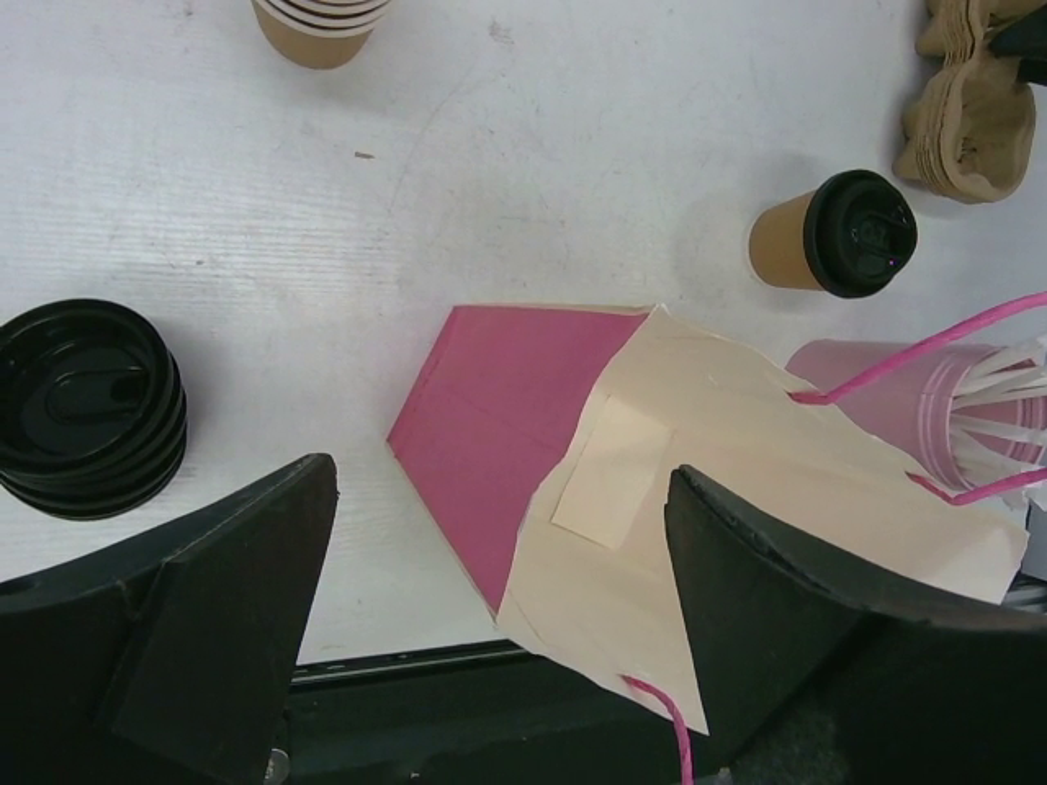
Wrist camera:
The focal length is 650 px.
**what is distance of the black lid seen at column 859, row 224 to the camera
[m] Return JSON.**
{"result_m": 0.440}

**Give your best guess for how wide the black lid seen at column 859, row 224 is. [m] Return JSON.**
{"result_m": 0.082}

